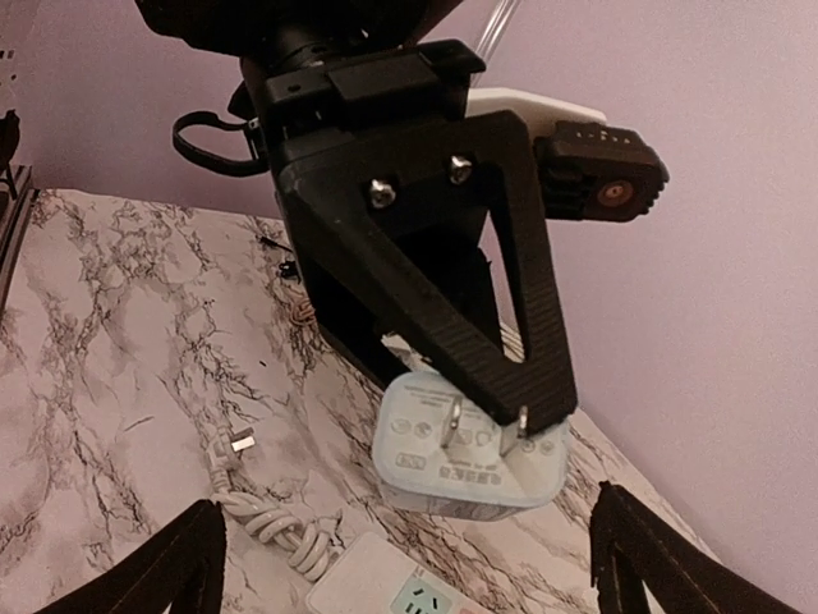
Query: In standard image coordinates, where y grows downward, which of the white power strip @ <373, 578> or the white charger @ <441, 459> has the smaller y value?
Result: The white charger
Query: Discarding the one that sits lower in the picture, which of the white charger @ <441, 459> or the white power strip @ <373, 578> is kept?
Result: The white charger
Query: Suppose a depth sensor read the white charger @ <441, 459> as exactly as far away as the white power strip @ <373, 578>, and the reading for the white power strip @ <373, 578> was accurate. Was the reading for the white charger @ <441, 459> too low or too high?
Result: Too high
